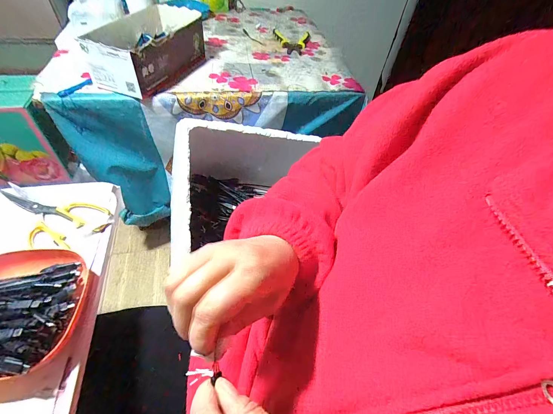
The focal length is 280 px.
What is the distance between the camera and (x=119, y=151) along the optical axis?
2.244ft

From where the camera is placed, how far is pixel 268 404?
0.263m

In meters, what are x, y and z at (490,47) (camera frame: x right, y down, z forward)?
(0.167, -0.124, 0.220)

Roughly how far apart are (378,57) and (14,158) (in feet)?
4.307

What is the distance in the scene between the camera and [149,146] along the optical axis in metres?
0.696

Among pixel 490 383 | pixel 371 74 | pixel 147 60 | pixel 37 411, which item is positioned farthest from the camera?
pixel 371 74

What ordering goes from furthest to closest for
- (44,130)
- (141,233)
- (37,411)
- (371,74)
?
1. (371,74)
2. (141,233)
3. (44,130)
4. (37,411)

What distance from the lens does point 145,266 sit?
2.987 ft

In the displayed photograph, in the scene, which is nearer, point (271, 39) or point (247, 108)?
point (247, 108)

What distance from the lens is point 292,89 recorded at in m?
0.660

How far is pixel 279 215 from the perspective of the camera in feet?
0.924

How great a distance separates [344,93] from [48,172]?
825mm

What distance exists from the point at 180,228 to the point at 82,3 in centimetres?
58.9

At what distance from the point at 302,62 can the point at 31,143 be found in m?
0.723

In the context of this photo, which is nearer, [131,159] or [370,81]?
[131,159]

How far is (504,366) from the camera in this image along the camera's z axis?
0.505 ft

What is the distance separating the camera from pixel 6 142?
27.37 inches

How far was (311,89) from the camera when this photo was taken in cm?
67.1

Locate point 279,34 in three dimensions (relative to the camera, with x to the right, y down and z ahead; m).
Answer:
(0.008, -0.507, 0.831)

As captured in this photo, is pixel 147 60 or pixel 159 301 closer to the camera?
pixel 147 60

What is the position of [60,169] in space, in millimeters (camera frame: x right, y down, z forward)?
(-602, -104, 788)

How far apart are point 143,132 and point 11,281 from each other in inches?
17.08

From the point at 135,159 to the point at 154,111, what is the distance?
162mm
